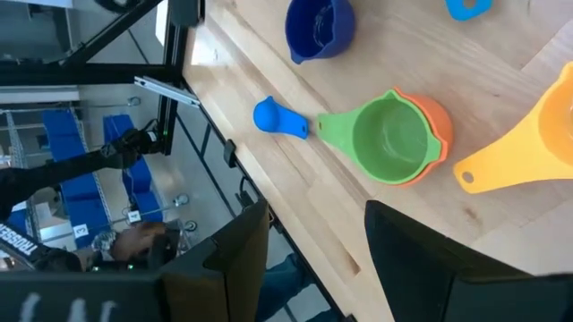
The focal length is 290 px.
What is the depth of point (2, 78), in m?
0.504
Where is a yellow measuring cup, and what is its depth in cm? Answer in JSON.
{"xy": [528, 156], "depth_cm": 19.5}
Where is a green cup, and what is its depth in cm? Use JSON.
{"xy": [380, 133], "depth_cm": 30.0}
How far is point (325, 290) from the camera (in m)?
0.455
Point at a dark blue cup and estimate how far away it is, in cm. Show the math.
Pixel: (320, 23)
Edges: (286, 32), (354, 32)
Size in the image = 354 - 286 = 68 px
Actual size ≈ 8.2 cm
Distance = focal length · actual size / size in the image = 290 · 8.2 / 68 = 35.0 cm
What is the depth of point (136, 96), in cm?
369.4
